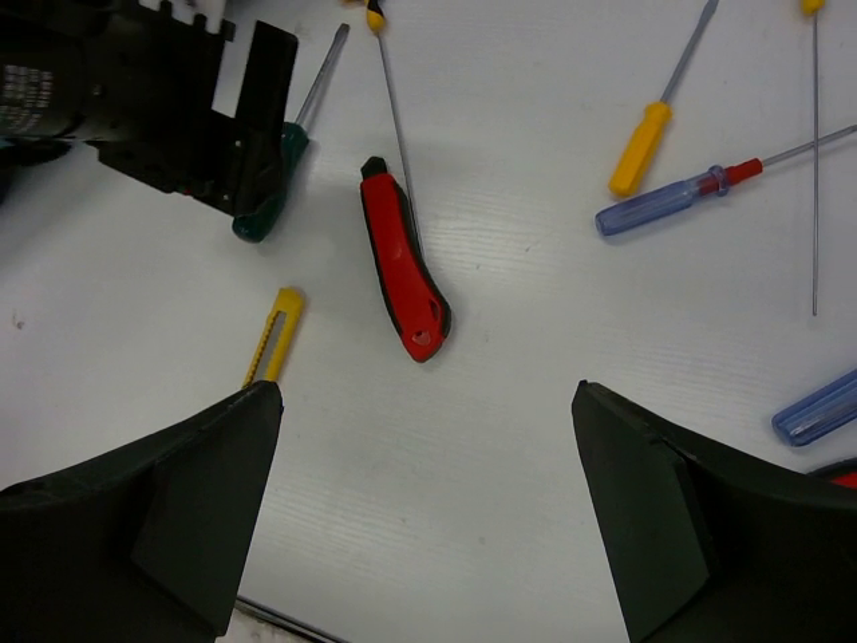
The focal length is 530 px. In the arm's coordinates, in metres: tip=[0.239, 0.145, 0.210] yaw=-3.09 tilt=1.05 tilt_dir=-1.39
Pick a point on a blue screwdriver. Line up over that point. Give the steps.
Blue screwdriver: pixel (679, 194)
Where the gripper would land: (503, 404)
Offset right in the picture ≈ 0.116 m
Offset up in the picture ≈ 0.127 m
Picture right, in the arm's axes = (cos(yaw), sin(yaw)) = (cos(-3.09), sin(-3.09)) = (-0.999, -0.052)
Picture up, in the arm's axes = (-sin(yaw), cos(yaw)) = (0.052, -0.999)
Move = offset right · picture right + offset up · picture up = 0.116 · (-0.999, -0.052) + 0.127 · (0.052, -0.999) = (-0.109, -0.133) m
Goal = tip + move = (0.239, 0.145) + (-0.109, -0.133) = (0.130, 0.012) m
Distance to move = √((-0.109)² + (-0.133)²) = 0.172 m
Lined up before moving (within 0.02 m)? 0.172 ≥ 0.02, so no
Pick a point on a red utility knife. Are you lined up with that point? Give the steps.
Red utility knife: pixel (418, 308)
Where the gripper would land: (503, 404)
Offset right in the picture ≈ -0.052 m
Offset up in the picture ≈ 0.063 m
Picture right, in the arm's axes = (cos(yaw), sin(yaw)) = (cos(-3.09), sin(-3.09)) = (-0.999, -0.052)
Picture up, in the arm's axes = (-sin(yaw), cos(yaw)) = (0.052, -0.999)
Move = offset right · picture right + offset up · picture up = -0.052 · (-0.999, -0.052) + 0.063 · (0.052, -0.999) = (0.055, -0.060) m
Goal = tip + move = (0.239, 0.145) + (0.055, -0.060) = (0.294, 0.085) m
Distance to move = √(0.055² + (-0.060)²) = 0.081 m
Lined up (within 0.02 m)? 0.081 ≥ 0.02, so no
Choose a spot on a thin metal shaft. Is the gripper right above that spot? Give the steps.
Thin metal shaft: pixel (343, 30)
Where the gripper would land: (503, 404)
Offset right in the picture ≈ -0.119 m
Offset up in the picture ≈ 0.301 m
Picture right, in the arm's axes = (cos(yaw), sin(yaw)) = (cos(-3.09), sin(-3.09)) = (-0.999, -0.052)
Picture up, in the arm's axes = (-sin(yaw), cos(yaw)) = (0.052, -0.999)
Move = offset right · picture right + offset up · picture up = -0.119 · (-0.999, -0.052) + 0.301 · (0.052, -0.999) = (0.135, -0.295) m
Goal = tip + move = (0.239, 0.145) + (0.135, -0.295) = (0.374, -0.150) m
Distance to move = √(0.135² + (-0.295)²) = 0.324 m
Lined up (within 0.02 m)? 0.324 ≥ 0.02, so no
